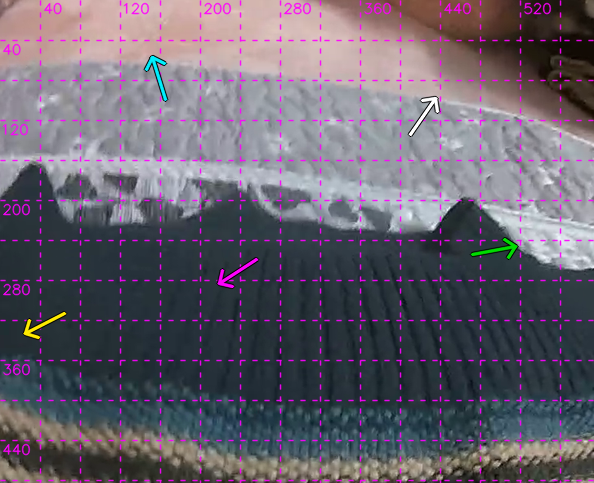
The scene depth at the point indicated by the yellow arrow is sixteen centimetres.
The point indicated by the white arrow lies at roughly forty-three centimetres from the camera.
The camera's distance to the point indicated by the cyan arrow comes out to forty centimetres.
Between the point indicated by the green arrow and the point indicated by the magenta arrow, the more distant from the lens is the point indicated by the green arrow.
